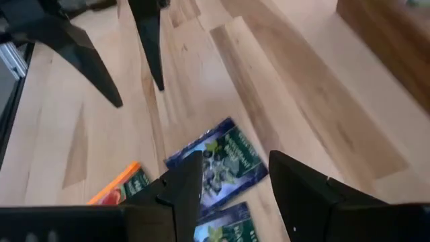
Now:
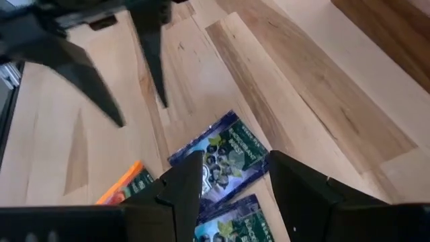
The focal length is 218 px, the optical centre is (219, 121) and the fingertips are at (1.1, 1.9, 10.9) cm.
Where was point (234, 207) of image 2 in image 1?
[225, 213]
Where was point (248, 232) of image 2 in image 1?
[236, 239]
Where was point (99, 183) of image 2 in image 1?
[97, 178]
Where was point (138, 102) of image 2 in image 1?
[138, 100]
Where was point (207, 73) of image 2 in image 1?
[209, 77]
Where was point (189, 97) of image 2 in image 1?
[189, 101]
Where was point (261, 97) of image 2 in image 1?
[260, 105]
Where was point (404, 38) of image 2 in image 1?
[404, 57]
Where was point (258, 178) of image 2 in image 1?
[251, 186]
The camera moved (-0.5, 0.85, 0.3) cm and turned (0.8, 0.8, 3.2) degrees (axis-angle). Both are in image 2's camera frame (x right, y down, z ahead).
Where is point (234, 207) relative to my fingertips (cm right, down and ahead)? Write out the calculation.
Same point in image 1: (225, 213)
Lens distortion: small
Corrected for the turn = (225, 213) rotated by (-0.8, -0.8, -3.2) degrees = (227, 216)
Shift in y = 216 - 207 = 9 px, too small to triangulate
Depth ≈ 16.4 cm
Right of the camera = (x - centre x) · depth / focal length = (234 - 219) · 16.4 / 218 = 1.1 cm
Down from the camera = (y - centre y) · depth / focal length = (207 - 121) · 16.4 / 218 = 6.5 cm
Offset = (right, down, depth) - fingertips = (1.1, 6.5, 16.4) - (1.1, 1.9, 10.9) = (0.0, 4.6, 5.5) cm
Would closing now pinch that exact spot? no
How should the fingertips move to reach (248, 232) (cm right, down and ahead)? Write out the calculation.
Same point in image 1: (236, 239)
Lens distortion: small
Corrected for the turn = (236, 239) rotated by (-0.8, -0.8, -3.2) degrees = (240, 242)
Shift in y = 242 - 232 = 10 px
Pixels from centre = 242 - 121 = 121 px
Depth = (focal length · move down - pixels from centre · move ahead) / shift = (218 · 0.85 - 121 · 0.3) / 10 = (185.3 - 36.3) / 10 = 149 / 10 = 14.9 cm
Right of the camera = (x - centre x) · depth / focal length = (248 - 219) · 14.9 / 218 = 2.0 cm
Down from the camera = (y - centre y) · depth / focal length = (232 - 121) · 14.9 / 218 = 7.6 cm
Offset = (right, down, depth) - fingertips = (2.0, 7.6, 14.9) - (1.1, 1.9, 10.9) = (0.9, 5.7, 4.0) cm
Would closing now pinch that exact spot? no
